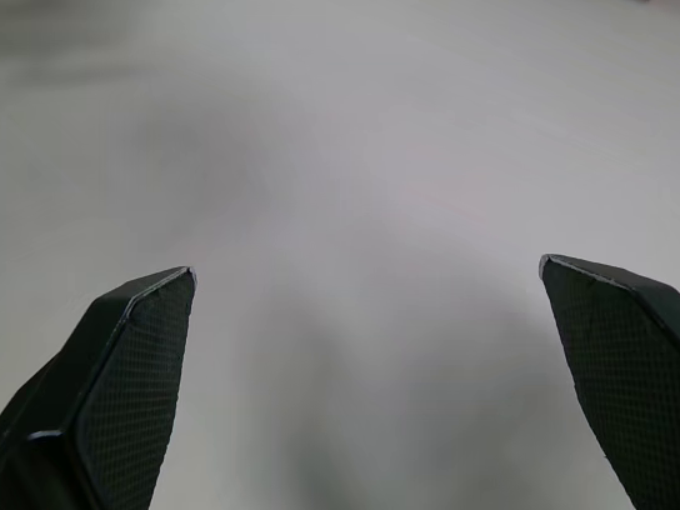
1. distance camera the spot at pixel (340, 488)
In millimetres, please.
138 mm, roughly.
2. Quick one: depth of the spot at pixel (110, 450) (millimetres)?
It's 62 mm away.
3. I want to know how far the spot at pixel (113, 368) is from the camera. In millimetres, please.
Its depth is about 64 mm.
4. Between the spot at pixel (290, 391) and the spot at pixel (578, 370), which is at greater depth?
The spot at pixel (290, 391) lies farther out.
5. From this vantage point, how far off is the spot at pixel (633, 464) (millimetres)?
Roughly 74 mm from the viewpoint.
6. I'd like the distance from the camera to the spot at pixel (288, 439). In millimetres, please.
The spot at pixel (288, 439) sits about 145 mm away.
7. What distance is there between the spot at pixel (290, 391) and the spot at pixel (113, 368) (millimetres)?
Straight line: 95 mm.
